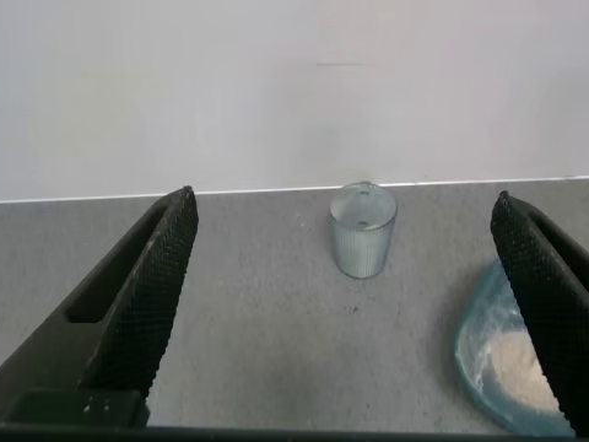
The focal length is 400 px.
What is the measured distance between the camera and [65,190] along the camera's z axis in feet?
2.35

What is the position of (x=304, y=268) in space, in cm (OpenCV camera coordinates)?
(1.6, 6.7, 56.4)

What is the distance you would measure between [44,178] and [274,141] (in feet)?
1.36

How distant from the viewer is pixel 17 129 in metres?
0.63

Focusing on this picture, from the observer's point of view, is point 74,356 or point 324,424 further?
point 324,424

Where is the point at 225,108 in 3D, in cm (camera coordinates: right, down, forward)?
(-10.0, -16.3, 58.0)

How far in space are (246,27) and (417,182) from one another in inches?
14.04

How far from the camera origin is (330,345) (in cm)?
47.9

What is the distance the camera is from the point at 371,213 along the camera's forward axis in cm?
52.4

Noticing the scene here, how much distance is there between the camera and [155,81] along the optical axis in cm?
55.8

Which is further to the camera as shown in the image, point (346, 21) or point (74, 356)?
point (346, 21)

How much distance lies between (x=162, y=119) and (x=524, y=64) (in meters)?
0.51

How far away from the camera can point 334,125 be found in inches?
23.22

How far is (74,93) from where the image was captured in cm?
58.1

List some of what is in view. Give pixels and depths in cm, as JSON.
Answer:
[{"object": "tray", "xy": [473, 338], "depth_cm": 42.6}, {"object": "cup", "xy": [362, 230], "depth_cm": 45.8}]

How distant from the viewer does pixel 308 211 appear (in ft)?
2.10

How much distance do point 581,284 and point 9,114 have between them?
745mm

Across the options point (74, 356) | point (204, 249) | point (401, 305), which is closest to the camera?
point (74, 356)
